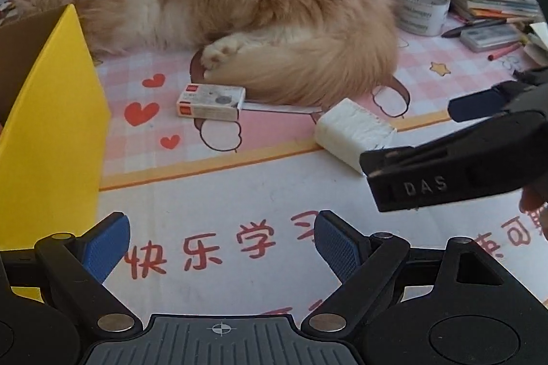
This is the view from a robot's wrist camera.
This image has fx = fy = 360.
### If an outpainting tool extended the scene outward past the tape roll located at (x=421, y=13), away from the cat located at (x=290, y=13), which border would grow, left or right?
right

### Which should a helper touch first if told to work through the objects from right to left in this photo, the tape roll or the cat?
the tape roll

